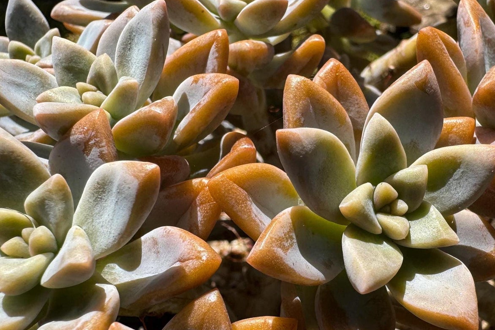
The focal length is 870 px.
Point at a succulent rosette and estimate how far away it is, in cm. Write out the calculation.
Pixel: (370, 214)
Opposite edges: (316, 77), (426, 323)
Apparent size = sqrt((426 - 316)**2 + (323 - 77)**2) = 269 px
Real size ~ 7.7 cm
Distance = focal length * real size / apparent size = 870 * 7.7 / 269 = 24.9 cm
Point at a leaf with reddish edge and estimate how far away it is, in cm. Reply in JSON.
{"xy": [353, 326], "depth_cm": 24.6}
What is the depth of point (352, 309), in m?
0.249
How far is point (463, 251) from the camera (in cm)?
25.9
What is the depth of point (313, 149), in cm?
23.7
